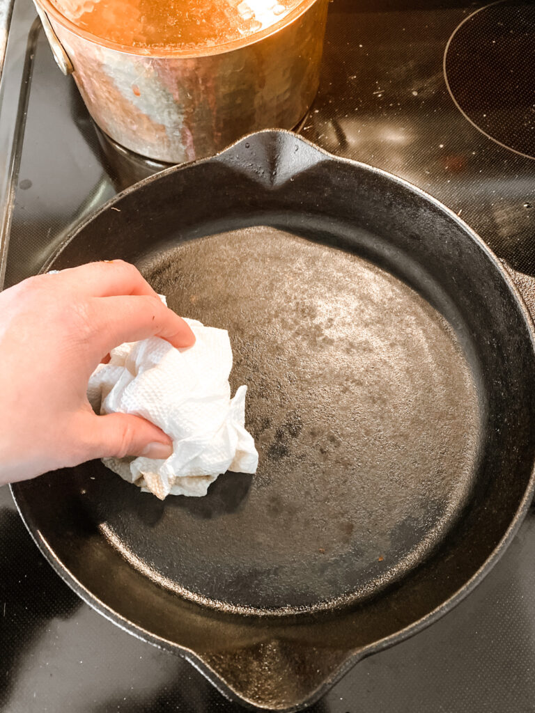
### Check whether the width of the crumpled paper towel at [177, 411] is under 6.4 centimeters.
Nope.

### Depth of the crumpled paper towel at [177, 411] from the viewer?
It's 41.5 centimeters away.

